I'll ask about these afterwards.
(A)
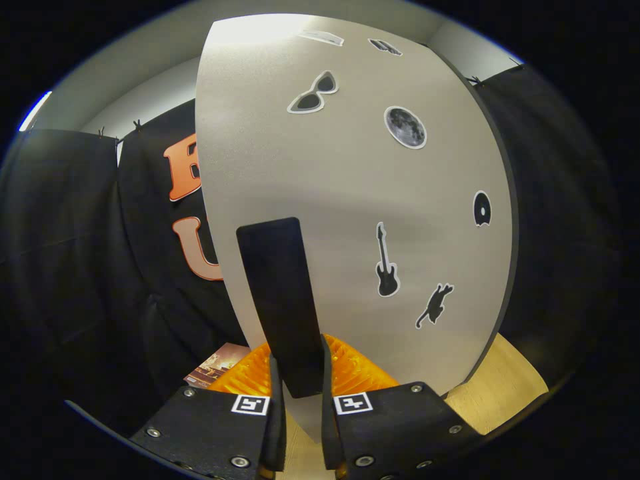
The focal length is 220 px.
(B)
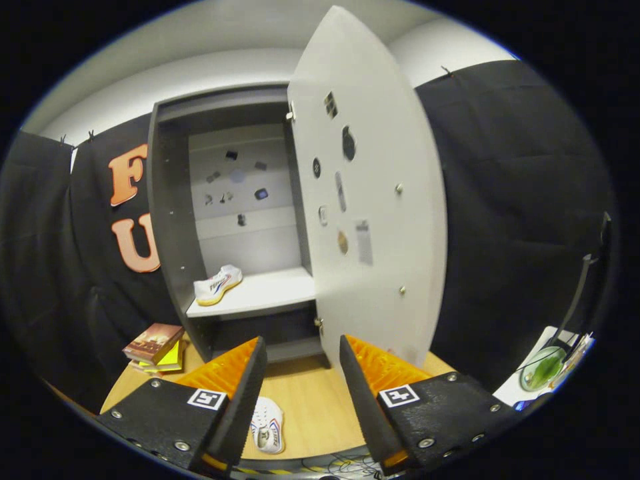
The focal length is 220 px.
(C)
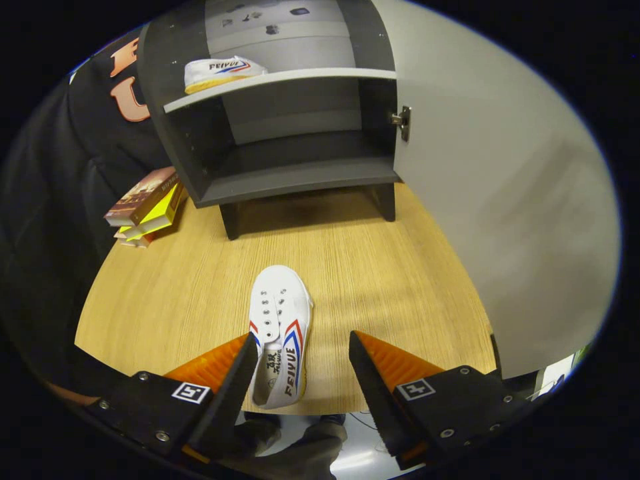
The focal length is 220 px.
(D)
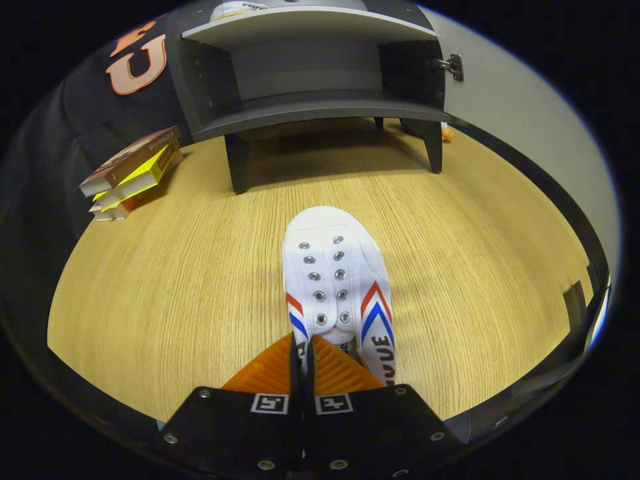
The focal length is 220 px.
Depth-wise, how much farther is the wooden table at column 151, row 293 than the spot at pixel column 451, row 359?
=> 5.4 cm
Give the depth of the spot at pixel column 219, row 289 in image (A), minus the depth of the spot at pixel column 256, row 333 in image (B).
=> 19.5 cm
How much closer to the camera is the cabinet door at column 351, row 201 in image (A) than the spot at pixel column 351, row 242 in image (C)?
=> 21.9 cm
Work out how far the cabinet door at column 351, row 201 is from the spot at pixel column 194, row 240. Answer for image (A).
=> 74.6 cm
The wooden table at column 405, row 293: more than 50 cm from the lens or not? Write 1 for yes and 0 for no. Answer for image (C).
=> 0
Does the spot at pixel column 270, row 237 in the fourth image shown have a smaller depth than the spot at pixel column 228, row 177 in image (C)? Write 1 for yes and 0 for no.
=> 1
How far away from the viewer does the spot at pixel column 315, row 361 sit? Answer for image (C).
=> 23.8 cm
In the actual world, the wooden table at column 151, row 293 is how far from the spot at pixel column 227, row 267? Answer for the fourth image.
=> 10.2 cm
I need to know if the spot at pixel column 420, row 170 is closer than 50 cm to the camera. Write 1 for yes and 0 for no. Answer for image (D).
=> 1
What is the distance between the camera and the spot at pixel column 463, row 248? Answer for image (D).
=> 20.4 cm
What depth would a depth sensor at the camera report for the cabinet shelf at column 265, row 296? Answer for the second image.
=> 45.6 cm
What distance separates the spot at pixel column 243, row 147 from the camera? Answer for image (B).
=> 63.6 cm
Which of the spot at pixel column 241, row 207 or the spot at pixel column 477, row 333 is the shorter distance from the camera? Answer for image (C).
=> the spot at pixel column 477, row 333
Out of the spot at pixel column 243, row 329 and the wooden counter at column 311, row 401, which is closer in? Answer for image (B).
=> the wooden counter at column 311, row 401
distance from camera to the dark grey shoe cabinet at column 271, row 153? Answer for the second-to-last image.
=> 40.2 cm
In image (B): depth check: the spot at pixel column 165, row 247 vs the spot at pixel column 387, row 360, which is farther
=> the spot at pixel column 165, row 247
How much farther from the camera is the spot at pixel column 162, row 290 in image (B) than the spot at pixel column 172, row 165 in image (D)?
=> 30.1 cm
